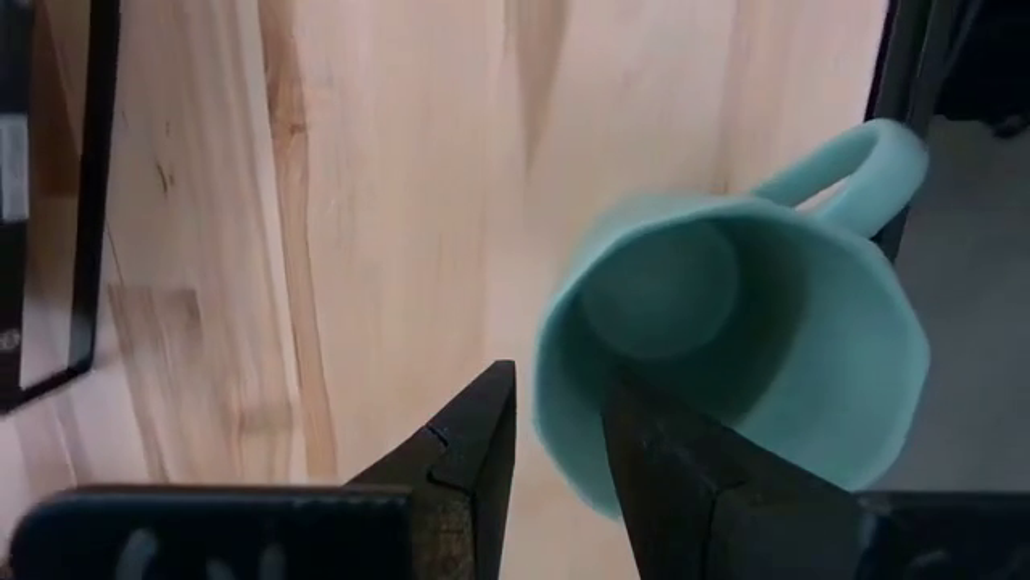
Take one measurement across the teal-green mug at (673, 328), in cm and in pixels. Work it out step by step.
Physical span ≈ 8.0 cm
Endpoints: (536, 346), (907, 299)
Apparent span = sqrt((907 - 536)^2 + (346 - 299)^2) = 374 px
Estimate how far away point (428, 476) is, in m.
0.060
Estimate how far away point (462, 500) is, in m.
0.053
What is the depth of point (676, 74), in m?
0.190
